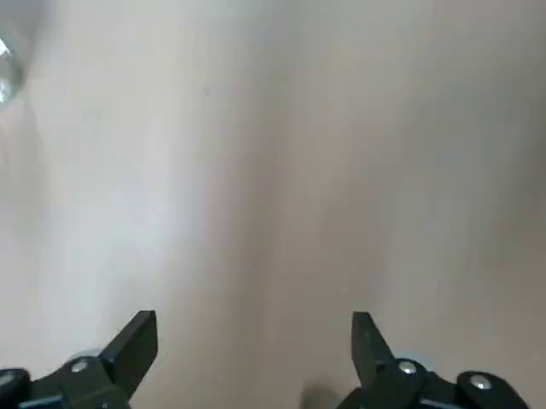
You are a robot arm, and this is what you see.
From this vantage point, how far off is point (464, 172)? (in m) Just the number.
0.32
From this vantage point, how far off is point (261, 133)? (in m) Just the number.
0.33
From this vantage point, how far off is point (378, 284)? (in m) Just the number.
0.34
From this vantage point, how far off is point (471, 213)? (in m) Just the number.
0.32
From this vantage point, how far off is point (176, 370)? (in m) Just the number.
0.37
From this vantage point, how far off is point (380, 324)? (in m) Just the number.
0.34
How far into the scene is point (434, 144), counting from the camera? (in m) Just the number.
0.32
